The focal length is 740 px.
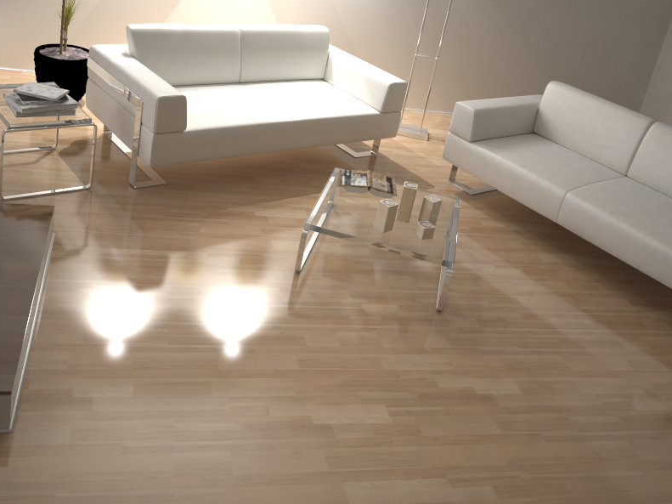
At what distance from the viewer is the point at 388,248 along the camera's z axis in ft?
11.2

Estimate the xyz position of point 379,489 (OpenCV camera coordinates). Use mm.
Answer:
(136, 739, 2539)

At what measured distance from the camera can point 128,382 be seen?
272cm

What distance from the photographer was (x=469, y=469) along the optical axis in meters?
2.69

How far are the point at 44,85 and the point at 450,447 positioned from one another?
8.42 feet

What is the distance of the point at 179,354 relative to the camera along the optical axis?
290 cm

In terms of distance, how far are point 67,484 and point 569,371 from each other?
6.67 ft

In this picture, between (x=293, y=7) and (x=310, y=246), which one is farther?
(x=293, y=7)

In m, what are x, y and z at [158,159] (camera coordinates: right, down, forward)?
(-0.91, -0.47, 3.79)

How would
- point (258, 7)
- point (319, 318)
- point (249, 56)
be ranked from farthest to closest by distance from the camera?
point (258, 7) > point (249, 56) > point (319, 318)

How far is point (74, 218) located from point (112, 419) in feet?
4.41

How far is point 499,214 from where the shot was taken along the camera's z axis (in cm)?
457

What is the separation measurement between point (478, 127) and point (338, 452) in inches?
96.8

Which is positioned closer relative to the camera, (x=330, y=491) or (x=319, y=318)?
(x=330, y=491)

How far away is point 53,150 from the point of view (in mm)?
4164

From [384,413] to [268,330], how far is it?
23.5 inches

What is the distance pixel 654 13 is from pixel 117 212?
485cm

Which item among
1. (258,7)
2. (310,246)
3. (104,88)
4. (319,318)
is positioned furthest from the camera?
(258,7)

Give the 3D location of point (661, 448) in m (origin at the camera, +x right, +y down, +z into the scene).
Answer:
(1.22, 0.72, 2.99)

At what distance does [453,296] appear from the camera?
12.0 feet

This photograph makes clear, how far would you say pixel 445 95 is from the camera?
19.9 feet

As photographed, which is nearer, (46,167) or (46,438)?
(46,438)

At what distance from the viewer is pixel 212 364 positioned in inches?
114
